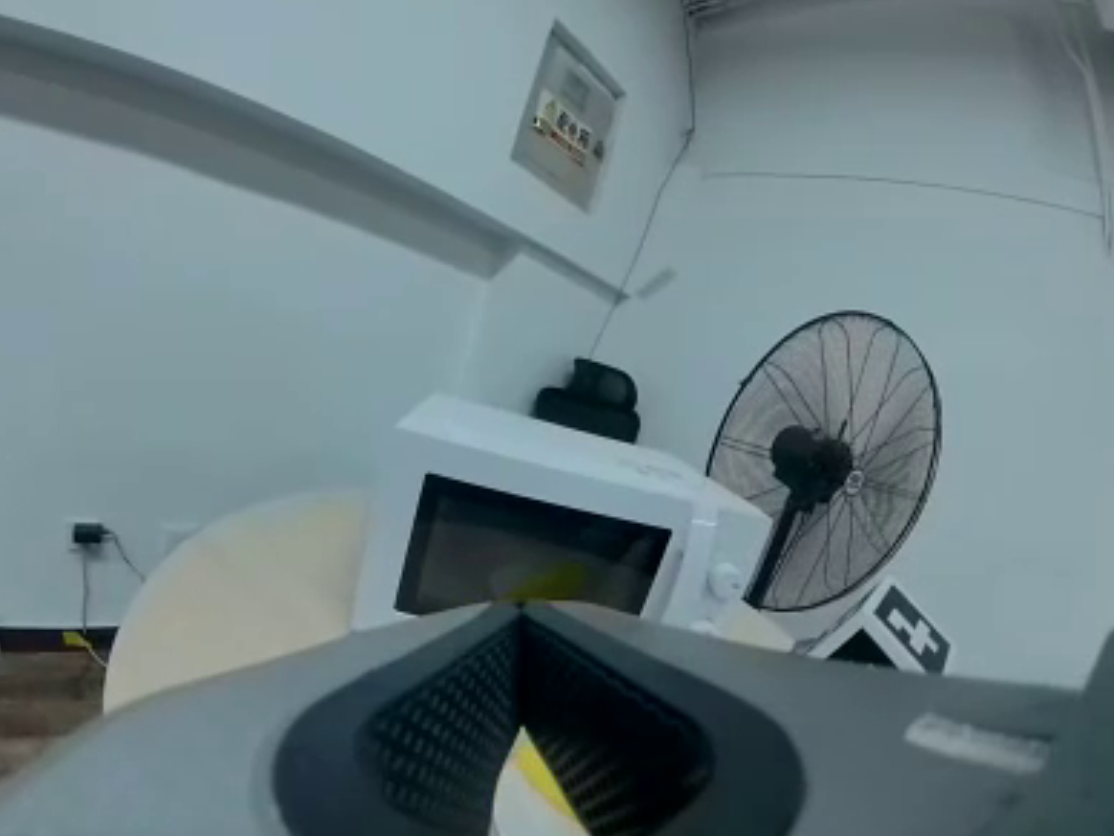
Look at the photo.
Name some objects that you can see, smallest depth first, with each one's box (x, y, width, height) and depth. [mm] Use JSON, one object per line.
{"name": "black object", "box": [827, 632, 69, 37], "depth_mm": 161}
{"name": "white microwave oven", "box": [353, 396, 416, 236], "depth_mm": 422}
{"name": "black pedestal fan", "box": [709, 313, 233, 299], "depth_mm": 927}
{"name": "electrical panel box", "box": [514, 26, 109, 184], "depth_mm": 1394}
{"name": "black object", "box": [534, 359, 106, 83], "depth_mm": 1686}

